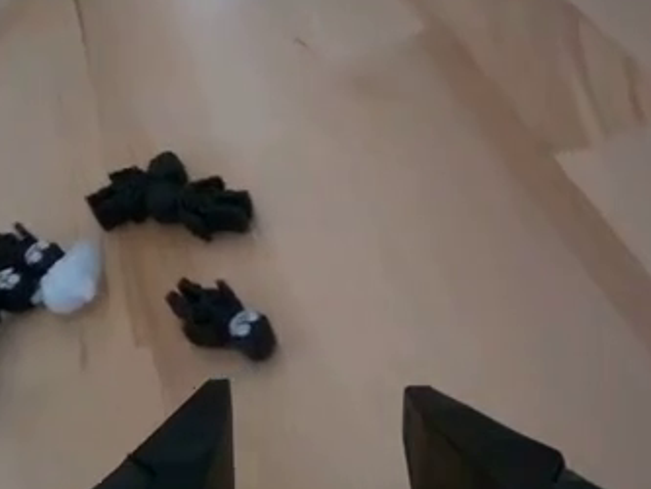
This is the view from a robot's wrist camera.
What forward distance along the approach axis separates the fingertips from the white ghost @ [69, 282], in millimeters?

86 millimeters

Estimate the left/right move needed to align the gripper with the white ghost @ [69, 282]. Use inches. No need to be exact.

left: 3 inches

